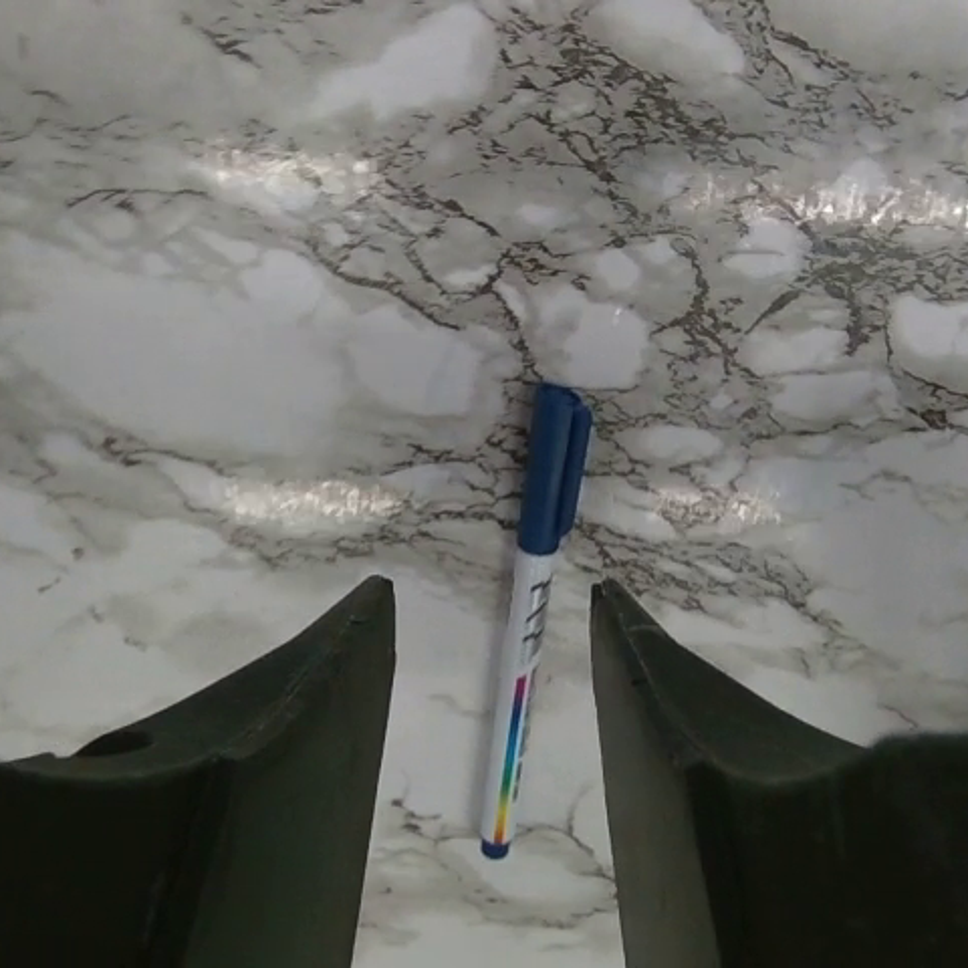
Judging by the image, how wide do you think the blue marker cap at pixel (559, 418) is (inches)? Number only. 0.5
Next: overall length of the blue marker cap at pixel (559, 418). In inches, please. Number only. 1.7
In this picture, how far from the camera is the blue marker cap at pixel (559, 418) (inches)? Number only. 7.4
